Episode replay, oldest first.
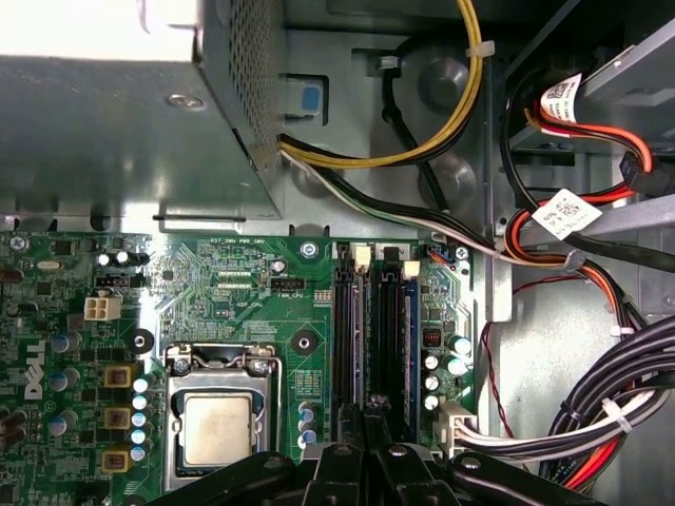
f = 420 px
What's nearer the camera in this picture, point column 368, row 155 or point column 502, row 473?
point column 502, row 473
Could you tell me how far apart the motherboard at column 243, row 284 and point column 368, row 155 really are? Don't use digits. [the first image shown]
nine centimetres
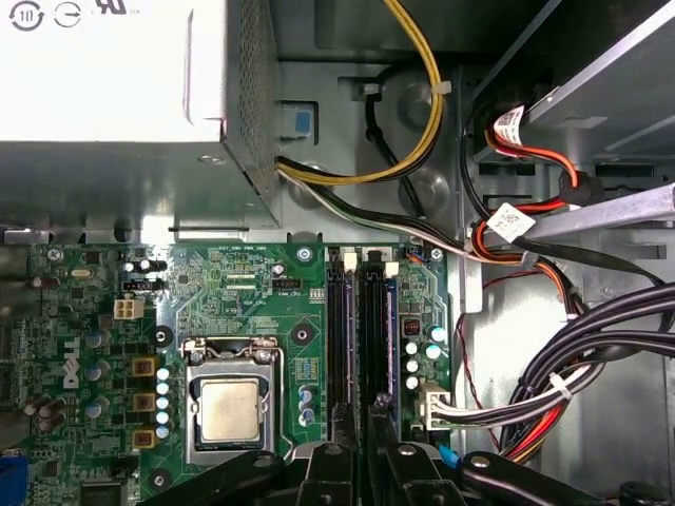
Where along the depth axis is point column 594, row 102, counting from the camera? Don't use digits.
sixteen centimetres
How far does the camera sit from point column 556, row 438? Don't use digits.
twenty-five centimetres
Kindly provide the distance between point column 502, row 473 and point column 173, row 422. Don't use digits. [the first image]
fifteen centimetres
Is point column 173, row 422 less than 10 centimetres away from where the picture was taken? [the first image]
nope
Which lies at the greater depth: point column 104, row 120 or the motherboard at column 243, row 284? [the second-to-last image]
the motherboard at column 243, row 284
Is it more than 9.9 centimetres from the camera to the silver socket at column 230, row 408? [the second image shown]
yep
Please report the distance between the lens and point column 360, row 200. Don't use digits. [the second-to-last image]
nineteen centimetres
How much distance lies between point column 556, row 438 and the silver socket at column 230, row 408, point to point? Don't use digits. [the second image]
nineteen centimetres
